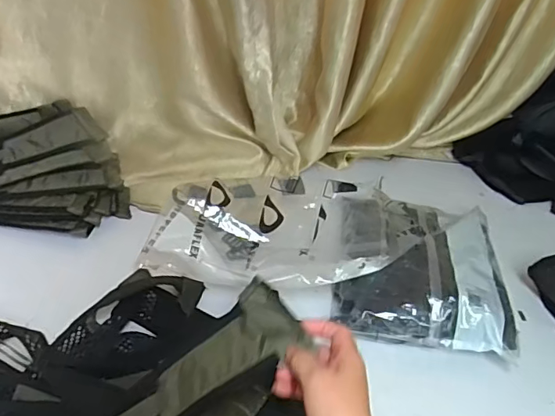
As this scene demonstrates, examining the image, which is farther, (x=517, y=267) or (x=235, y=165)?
(x=235, y=165)

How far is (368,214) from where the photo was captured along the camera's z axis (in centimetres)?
80.4

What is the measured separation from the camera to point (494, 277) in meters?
0.735

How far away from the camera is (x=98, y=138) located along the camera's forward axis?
3.024ft

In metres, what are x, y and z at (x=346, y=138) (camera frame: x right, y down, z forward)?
(0.143, -0.145, 1.026)

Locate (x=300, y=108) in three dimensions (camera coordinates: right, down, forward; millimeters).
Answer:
(47, -205, 1015)

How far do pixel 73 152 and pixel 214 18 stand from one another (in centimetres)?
34.4

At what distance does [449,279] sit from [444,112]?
445 mm

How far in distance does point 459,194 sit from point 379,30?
1.196 feet

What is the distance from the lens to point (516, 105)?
1019 millimetres

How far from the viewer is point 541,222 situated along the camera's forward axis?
3.090 feet

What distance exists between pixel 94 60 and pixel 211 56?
0.226 meters

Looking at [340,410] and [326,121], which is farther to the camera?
[326,121]

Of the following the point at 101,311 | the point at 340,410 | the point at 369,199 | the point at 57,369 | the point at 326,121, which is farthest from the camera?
the point at 326,121

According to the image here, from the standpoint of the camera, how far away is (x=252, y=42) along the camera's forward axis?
77.4 centimetres

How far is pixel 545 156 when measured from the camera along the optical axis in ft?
3.548

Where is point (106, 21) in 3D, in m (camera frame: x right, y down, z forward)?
(-0.301, -0.328, 0.869)

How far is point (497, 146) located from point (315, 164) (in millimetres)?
382

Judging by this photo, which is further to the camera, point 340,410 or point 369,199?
point 369,199

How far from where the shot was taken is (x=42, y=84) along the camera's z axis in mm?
897

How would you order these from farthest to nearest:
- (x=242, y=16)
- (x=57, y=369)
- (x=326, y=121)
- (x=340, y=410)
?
1. (x=326, y=121)
2. (x=242, y=16)
3. (x=57, y=369)
4. (x=340, y=410)

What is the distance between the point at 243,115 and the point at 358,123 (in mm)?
259

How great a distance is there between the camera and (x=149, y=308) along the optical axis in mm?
687
